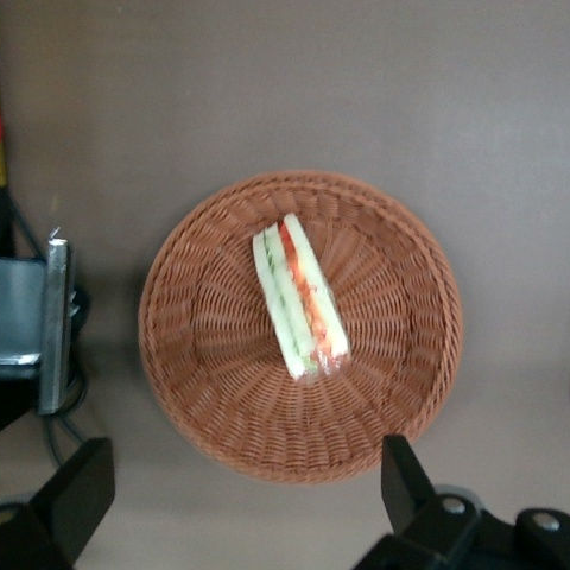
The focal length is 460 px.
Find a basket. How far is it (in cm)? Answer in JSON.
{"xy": [399, 392], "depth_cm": 45.7}
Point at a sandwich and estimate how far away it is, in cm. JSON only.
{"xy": [299, 297], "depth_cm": 37.3}
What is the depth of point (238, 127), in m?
0.440
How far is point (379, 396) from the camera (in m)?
0.470
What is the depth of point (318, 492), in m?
0.506
